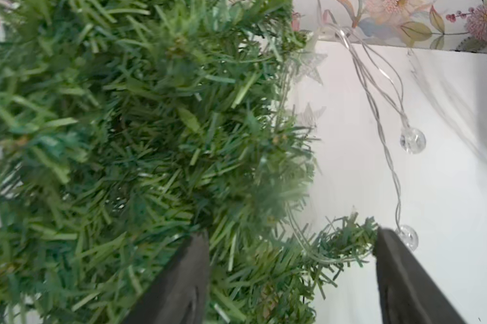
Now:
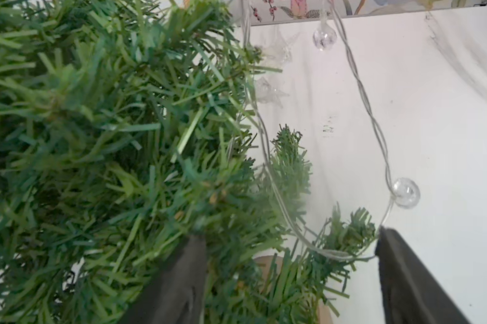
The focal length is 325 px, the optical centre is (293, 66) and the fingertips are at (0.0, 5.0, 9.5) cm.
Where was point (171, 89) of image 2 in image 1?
[230, 57]
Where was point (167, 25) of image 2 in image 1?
[249, 6]
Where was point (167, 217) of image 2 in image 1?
[218, 156]
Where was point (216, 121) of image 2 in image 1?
[265, 85]
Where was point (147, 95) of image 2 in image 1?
[216, 58]
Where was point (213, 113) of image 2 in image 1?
[263, 79]
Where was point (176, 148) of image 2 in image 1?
[233, 100]
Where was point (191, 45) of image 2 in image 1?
[257, 27]
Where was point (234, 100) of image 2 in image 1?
[277, 73]
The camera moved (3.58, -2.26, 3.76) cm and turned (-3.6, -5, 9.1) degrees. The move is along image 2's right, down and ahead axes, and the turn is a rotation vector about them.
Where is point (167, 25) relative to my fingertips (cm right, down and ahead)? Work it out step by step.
Same point in image 1: (249, 6)
Lens distortion: small
With the camera's turn undone = (249, 6) rotated by (3.6, 5, -9.1) degrees = (267, -9)
Shift in x = 267 - 167 = 100 px
Pixels from centre = 267 - 293 = -26 px
Depth = (focal length × move right - pixels from centre × move ahead) / shift = (325 × 3.58 - (-26) × 3.76) / 100 = (1163.5 - (-97.76)) / 100 = 1261.26 / 100 = 12.6 cm
Right of the camera = (x - centre x) × depth / focal length = (167 - 293) × 12.6 / 325 = -4.9 cm
Down from the camera = (y - centre y) × depth / focal length = (25 - 66) × 12.6 / 325 = -1.6 cm
From the fingertips = (right, down, depth) - fingertips = (-4.9, -1.6, 12.6) - (0.0, 5.0, 9.5) = (-4.9, -6.6, 3.1) cm
Would closing now pinch that exact spot? no
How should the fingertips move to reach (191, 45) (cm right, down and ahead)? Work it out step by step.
Same point in image 1: (257, 27)
Lens distortion: small
With the camera's turn undone = (257, 27) rotated by (3.6, 5, -9.1) degrees = (278, 10)
Shift in x = 278 - 191 = 87 px
Pixels from centre = 278 - 293 = -15 px
Depth = (focal length × move right - pixels from centre × move ahead) / shift = (325 × 3.58 - (-15) × 3.76) / 87 = (1163.5 - (-56.4)) / 87 = 1219.9 / 87 = 14.0 cm
Right of the camera = (x - centre x) × depth / focal length = (191 - 293) × 14.0 / 325 = -4.4 cm
Down from the camera = (y - centre y) × depth / focal length = (45 - 66) × 14.0 / 325 = -0.9 cm
From the fingertips = (right, down, depth) - fingertips = (-4.4, -0.9, 14.0) - (0.0, 5.0, 9.5) = (-4.4, -5.9, 4.5) cm
Would closing now pinch that exact spot? no
